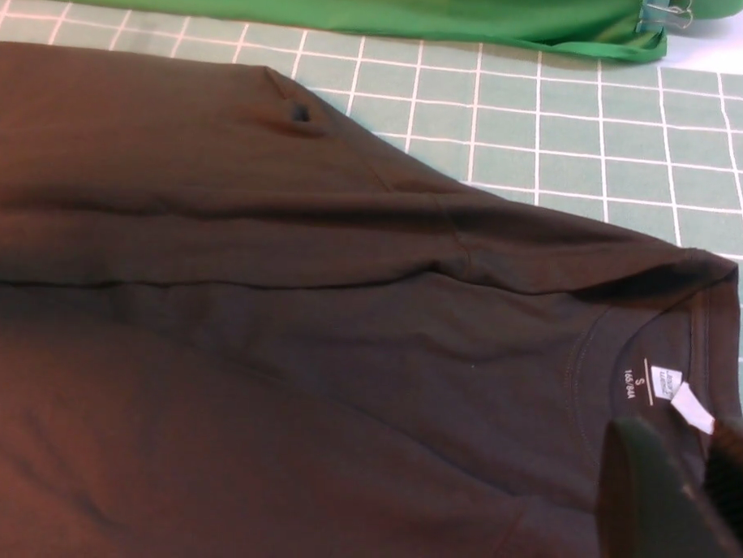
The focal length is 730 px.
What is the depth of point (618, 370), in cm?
44.0
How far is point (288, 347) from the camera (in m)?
0.441
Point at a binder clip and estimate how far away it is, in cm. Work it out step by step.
Position in the image: (666, 12)
Endpoints: (640, 13), (691, 12)
Size in pixels = sqrt((691 - 640)^2 + (13 - 12)^2) = 51 px
Real size ≈ 4.3 cm
Depth = focal length * real size / size in pixels = 730 * 4.3 / 51 = 61.5 cm
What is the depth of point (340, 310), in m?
0.456
